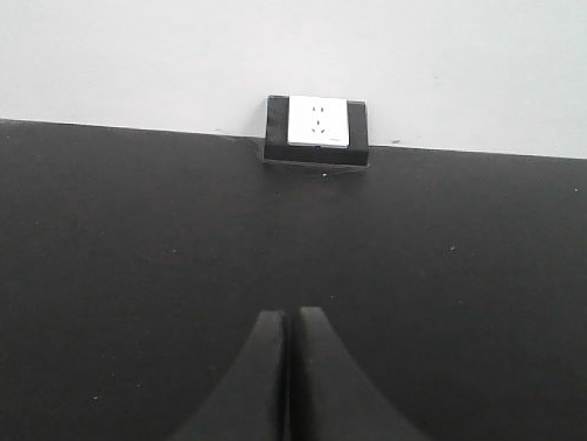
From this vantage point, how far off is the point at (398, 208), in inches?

Roughly 27.8 in.

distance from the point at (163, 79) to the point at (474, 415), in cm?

I'd say 63.1 cm.

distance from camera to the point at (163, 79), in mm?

Roughly 838 mm.

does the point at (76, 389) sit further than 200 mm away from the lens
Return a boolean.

True

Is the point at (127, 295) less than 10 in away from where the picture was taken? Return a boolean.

False

